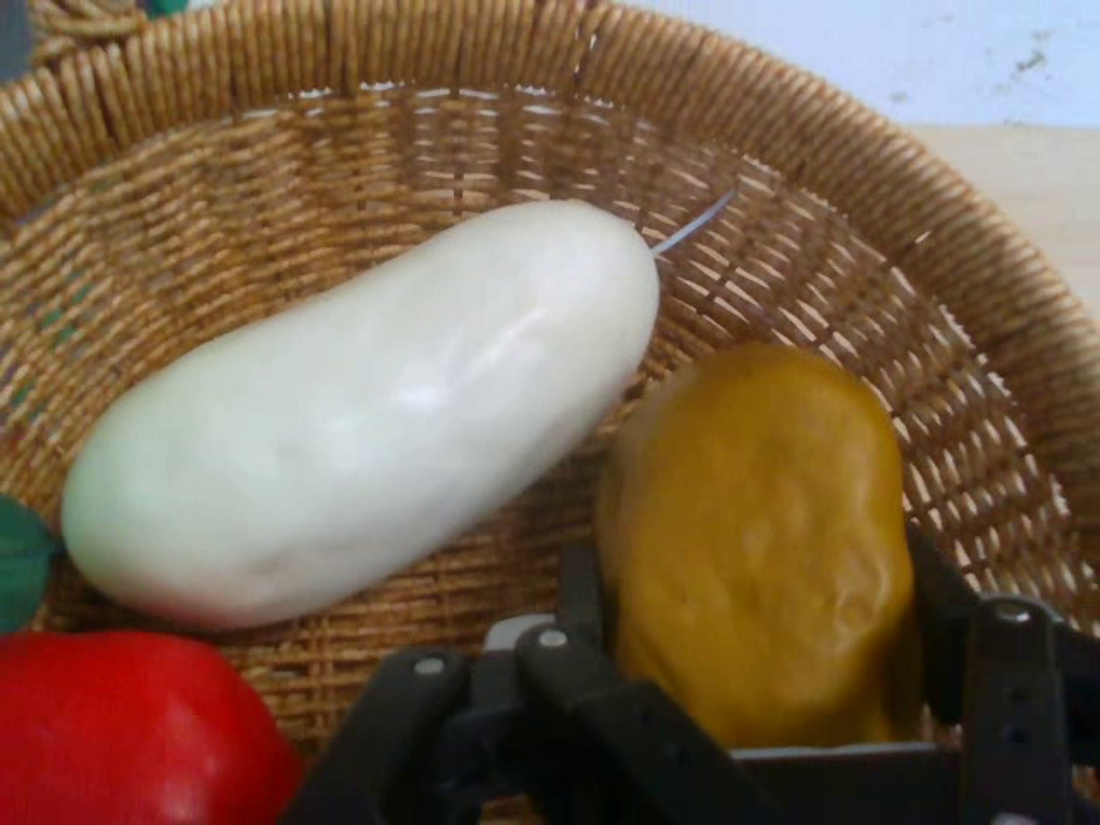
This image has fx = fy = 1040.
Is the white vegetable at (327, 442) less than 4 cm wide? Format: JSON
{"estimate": false}

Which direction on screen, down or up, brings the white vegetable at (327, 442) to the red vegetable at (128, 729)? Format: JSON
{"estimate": "down"}

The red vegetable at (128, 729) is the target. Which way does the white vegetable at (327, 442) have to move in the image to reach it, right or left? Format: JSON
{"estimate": "left"}

